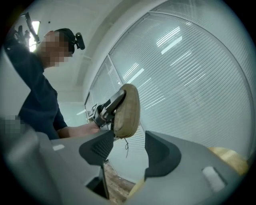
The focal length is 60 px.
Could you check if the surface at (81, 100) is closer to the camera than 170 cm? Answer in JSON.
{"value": false}
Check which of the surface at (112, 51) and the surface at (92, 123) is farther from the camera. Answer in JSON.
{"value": "surface at (112, 51)"}
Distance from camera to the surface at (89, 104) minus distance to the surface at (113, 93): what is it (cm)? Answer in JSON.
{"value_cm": 107.2}
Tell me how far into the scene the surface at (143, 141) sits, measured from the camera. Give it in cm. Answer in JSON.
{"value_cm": 55.8}
